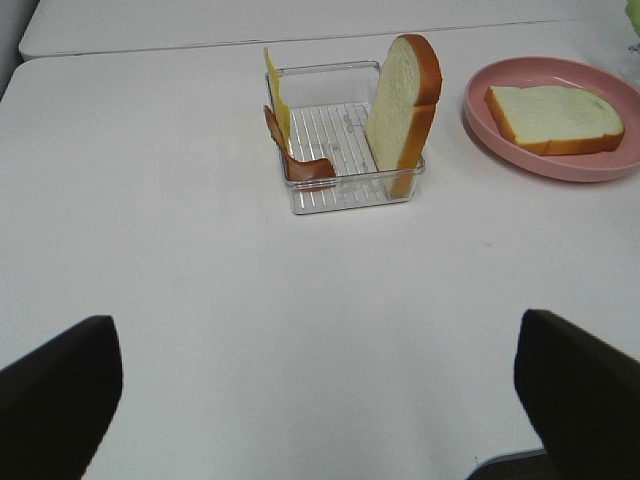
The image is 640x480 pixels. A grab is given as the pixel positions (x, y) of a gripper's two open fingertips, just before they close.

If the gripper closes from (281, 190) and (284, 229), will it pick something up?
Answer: No

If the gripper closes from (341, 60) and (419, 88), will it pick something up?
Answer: No

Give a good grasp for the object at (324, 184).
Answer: [[377, 64], [457, 93]]

